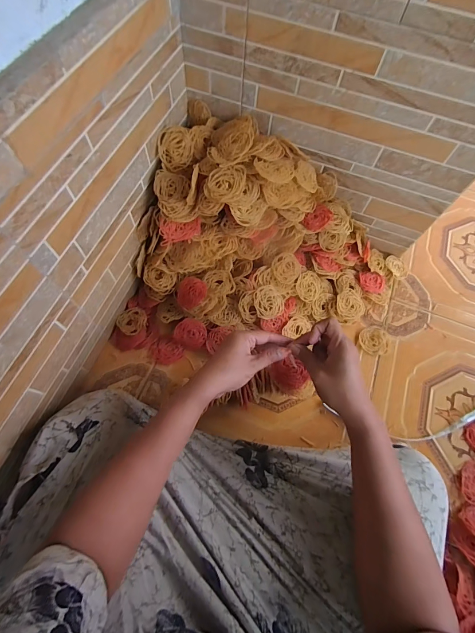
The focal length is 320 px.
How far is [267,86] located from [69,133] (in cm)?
32.1

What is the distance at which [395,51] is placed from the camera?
390 mm

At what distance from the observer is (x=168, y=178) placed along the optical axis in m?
0.515

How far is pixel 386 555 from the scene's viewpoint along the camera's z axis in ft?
1.167

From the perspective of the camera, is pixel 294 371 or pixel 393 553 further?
pixel 294 371

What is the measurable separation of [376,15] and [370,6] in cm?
1.3

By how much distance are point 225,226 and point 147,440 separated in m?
0.348

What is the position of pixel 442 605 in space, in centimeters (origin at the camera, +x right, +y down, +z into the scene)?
(20.2, 28.3, 33.6)

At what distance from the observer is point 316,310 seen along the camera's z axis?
2.131 feet

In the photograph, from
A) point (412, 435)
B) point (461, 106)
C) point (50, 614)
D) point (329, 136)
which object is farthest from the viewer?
point (412, 435)

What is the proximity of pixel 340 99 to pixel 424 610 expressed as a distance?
62.7 centimetres

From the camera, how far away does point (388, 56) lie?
39.6 centimetres

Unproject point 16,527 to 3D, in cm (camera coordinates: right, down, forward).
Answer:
(-26.0, 24.5, 39.8)

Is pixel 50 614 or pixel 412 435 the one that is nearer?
pixel 50 614

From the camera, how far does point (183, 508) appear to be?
0.421 metres

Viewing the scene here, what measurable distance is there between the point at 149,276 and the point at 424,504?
1.788ft

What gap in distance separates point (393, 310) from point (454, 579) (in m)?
0.434

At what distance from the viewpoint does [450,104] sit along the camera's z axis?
0.420m

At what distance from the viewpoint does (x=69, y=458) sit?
419 mm

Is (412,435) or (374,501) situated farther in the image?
(412,435)

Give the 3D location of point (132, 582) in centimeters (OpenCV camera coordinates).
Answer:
(-11.4, 28.7, 37.1)

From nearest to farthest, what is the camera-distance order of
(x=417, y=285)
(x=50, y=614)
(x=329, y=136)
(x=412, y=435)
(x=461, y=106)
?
(x=50, y=614)
(x=461, y=106)
(x=329, y=136)
(x=412, y=435)
(x=417, y=285)

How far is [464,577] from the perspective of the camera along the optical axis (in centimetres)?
49.4
